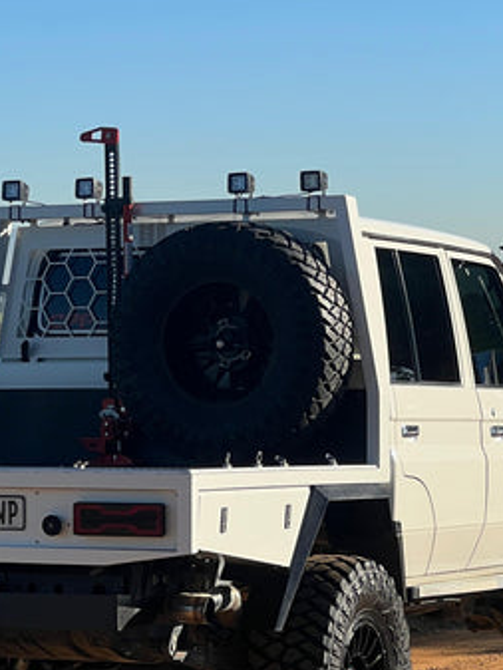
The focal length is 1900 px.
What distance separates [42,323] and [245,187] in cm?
125

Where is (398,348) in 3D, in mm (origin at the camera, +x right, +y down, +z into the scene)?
(658, 63, 8557)

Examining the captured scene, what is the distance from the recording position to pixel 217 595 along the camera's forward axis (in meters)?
7.11

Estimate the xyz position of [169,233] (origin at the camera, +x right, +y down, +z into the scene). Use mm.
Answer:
(-382, -474, 8916)

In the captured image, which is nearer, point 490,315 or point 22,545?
point 22,545

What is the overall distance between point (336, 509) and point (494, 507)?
129 cm

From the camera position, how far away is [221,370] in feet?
26.9

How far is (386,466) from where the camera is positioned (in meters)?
8.16

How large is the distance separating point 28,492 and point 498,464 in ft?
9.81

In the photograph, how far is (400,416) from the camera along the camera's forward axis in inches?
329

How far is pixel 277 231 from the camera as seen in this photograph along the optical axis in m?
8.08

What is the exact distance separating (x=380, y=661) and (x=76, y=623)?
155 centimetres

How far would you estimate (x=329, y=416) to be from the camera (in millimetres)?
8120

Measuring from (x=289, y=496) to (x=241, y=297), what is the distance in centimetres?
115

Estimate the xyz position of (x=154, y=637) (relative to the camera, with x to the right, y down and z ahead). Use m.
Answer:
(-0.37, 1.15, 7.19)

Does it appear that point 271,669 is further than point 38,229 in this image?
No

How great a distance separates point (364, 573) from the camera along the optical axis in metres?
7.78

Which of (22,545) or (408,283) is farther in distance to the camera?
(408,283)

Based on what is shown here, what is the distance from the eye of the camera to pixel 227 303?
26.9 ft

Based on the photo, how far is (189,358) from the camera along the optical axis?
27.1ft

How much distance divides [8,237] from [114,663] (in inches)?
103
